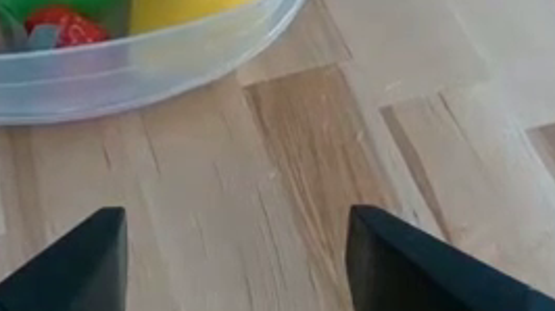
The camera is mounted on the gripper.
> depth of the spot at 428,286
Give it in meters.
roughly 0.082 m
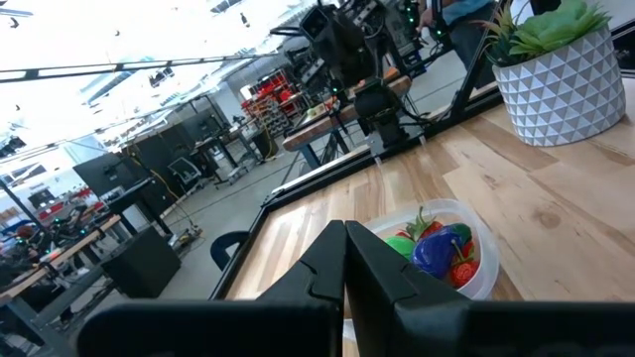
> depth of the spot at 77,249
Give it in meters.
roughly 3.288 m
